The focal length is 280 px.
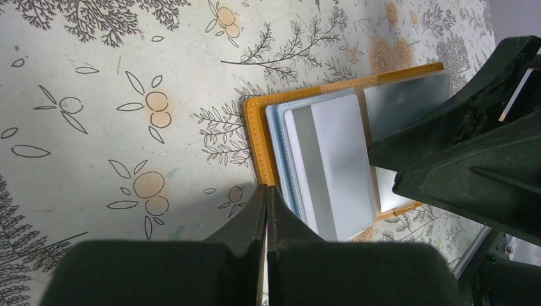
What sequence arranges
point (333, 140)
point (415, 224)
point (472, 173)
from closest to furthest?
point (472, 173) < point (333, 140) < point (415, 224)

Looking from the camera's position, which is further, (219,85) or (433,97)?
(433,97)

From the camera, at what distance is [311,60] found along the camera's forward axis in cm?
18.2

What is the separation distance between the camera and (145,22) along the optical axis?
11.9 cm

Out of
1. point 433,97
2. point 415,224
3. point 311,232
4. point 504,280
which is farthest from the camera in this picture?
point 504,280

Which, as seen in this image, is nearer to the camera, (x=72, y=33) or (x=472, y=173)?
(x=72, y=33)

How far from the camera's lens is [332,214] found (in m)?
0.160

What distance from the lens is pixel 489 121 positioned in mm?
173

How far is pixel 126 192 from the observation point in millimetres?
112

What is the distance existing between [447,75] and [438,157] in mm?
110

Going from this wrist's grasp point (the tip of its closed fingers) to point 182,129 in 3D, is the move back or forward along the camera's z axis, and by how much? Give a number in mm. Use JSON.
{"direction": "back", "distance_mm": 22}

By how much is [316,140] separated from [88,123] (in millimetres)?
107

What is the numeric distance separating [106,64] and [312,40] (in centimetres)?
12.7

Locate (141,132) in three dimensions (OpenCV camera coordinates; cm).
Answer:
(-5.6, -1.0, 11.6)

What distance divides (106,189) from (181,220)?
3.4cm

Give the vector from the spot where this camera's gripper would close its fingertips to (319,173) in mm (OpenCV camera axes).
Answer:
(29, -9, 6)

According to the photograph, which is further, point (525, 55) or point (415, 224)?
point (415, 224)

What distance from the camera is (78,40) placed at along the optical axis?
0.104m

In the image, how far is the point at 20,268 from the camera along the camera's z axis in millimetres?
91

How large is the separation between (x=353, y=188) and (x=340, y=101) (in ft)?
0.173

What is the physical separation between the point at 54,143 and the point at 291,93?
0.116m

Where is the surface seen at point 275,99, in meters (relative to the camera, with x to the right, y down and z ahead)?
(0.002, -0.032, 0.156)

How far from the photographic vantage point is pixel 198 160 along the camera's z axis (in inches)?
5.16

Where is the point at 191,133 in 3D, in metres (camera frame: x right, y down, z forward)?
(-0.038, -0.011, 0.130)

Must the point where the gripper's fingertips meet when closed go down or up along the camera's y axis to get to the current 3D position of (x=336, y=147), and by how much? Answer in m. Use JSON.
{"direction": "up", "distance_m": 0.024}

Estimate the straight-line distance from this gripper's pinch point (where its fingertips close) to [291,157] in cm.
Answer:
2.2

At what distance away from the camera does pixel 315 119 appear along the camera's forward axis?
15.2 cm
